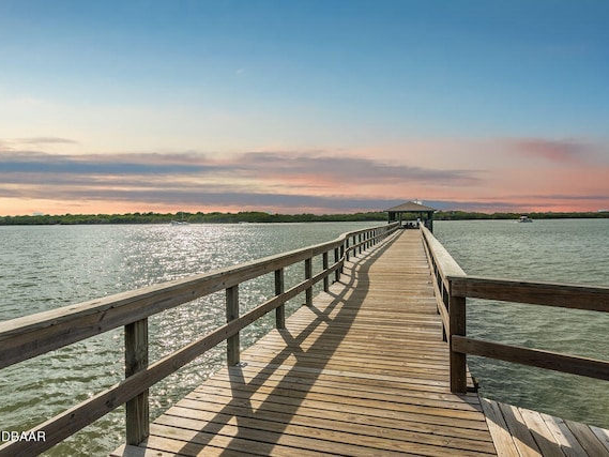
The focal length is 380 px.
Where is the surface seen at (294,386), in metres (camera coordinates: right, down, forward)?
(-0.10, 1.60, 3.83)

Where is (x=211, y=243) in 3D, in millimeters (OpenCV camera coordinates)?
(-16895, 2769, 68630)

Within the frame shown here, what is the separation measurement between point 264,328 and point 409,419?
27.2 feet

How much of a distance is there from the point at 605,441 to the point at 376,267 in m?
10.4

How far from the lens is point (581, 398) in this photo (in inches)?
271

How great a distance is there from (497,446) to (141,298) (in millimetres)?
2746

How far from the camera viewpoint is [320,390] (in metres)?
3.75

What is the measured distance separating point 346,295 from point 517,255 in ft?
93.7

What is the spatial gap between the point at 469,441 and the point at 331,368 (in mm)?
1749

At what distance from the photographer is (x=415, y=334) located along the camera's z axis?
18.6 ft

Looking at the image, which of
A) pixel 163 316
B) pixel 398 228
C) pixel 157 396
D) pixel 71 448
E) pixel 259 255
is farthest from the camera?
pixel 398 228

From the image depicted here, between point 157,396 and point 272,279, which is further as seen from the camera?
point 272,279

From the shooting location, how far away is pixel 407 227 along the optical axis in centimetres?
4662

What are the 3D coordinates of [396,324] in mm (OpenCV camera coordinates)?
(1493, 1572, 6219)

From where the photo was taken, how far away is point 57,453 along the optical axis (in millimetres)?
5088

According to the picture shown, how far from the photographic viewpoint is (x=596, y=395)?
7.00m

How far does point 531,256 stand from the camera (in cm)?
3072

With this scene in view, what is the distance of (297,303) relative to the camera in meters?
14.7

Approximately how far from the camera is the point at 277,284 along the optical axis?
5438 mm

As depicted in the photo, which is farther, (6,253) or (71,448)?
(6,253)

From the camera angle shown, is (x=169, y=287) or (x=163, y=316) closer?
(x=169, y=287)

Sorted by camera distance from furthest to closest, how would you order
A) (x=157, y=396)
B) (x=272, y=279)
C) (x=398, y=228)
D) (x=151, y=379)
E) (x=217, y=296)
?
(x=398, y=228), (x=272, y=279), (x=217, y=296), (x=157, y=396), (x=151, y=379)

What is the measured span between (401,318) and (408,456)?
4.09 m
